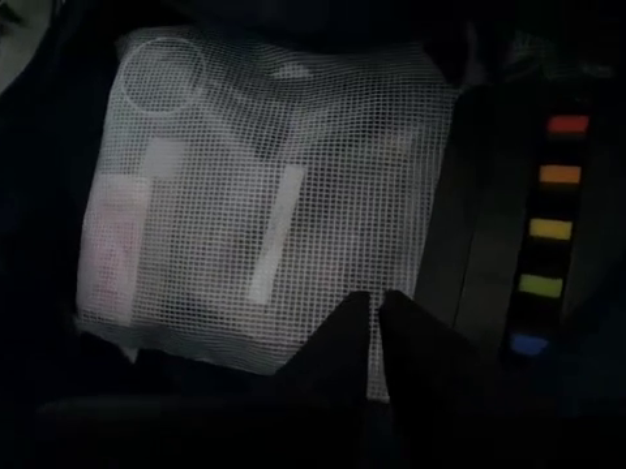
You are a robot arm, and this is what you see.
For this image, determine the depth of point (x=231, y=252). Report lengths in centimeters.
23.4 cm
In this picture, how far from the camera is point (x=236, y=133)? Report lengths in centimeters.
24.4 cm
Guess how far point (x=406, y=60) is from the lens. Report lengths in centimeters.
22.0 cm
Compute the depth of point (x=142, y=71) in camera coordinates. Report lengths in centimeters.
26.9 cm
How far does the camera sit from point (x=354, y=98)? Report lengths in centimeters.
23.3 cm
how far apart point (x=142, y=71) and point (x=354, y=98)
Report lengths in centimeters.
13.7 cm
